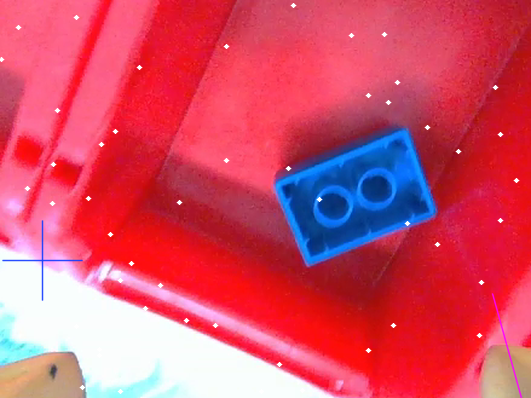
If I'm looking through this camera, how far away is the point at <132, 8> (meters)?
0.100 metres
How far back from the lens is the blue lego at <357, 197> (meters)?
0.165 metres
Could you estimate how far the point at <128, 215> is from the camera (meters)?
0.169 metres
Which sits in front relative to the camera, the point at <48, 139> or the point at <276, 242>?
the point at <48, 139>
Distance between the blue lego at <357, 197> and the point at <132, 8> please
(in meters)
0.097 metres
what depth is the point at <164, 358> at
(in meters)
0.212 metres
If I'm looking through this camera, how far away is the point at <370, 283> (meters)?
0.192 metres
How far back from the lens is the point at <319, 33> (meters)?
0.169 metres
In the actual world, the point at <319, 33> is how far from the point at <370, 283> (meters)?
0.100 metres
